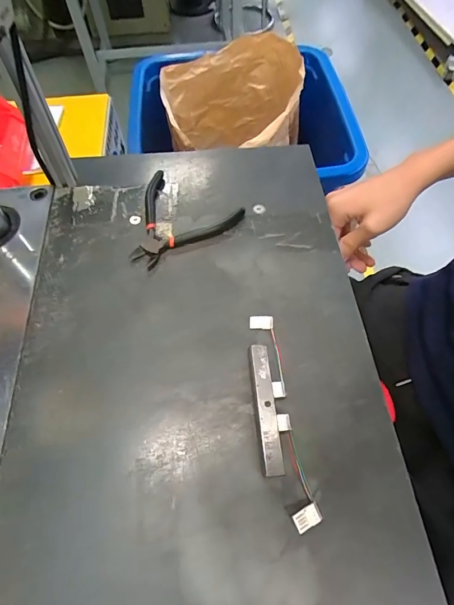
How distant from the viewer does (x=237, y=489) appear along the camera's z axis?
0.268m

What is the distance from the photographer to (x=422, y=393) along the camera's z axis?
42.0 cm

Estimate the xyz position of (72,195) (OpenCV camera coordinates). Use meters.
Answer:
(-0.168, -0.116, 0.404)

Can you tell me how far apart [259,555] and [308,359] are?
0.144 m

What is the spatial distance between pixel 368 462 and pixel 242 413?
0.100m

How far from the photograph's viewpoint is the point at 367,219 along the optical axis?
0.405m

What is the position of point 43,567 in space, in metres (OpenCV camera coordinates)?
(-0.120, 0.174, 0.243)

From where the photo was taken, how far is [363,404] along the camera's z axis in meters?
0.298

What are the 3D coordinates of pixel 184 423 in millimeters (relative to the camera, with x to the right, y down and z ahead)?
(-33, 94, 290)

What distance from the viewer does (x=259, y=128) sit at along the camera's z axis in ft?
3.614

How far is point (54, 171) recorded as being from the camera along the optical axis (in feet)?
1.303

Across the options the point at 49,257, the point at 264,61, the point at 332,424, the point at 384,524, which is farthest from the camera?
the point at 264,61

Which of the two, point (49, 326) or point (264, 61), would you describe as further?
point (264, 61)

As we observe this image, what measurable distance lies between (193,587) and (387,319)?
0.370m

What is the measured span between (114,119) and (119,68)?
7.223 feet

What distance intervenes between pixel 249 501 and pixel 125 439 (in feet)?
0.334

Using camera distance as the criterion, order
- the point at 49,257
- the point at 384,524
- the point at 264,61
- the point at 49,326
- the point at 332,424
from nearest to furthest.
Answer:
the point at 384,524, the point at 332,424, the point at 49,326, the point at 49,257, the point at 264,61

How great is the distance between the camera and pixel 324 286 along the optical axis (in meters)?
0.353

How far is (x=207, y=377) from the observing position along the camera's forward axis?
1.008 ft

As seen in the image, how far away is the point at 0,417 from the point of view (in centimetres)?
28.9

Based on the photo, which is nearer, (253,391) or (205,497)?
(205,497)

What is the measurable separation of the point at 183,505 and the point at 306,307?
19.1 cm

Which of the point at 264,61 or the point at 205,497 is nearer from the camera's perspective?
the point at 205,497
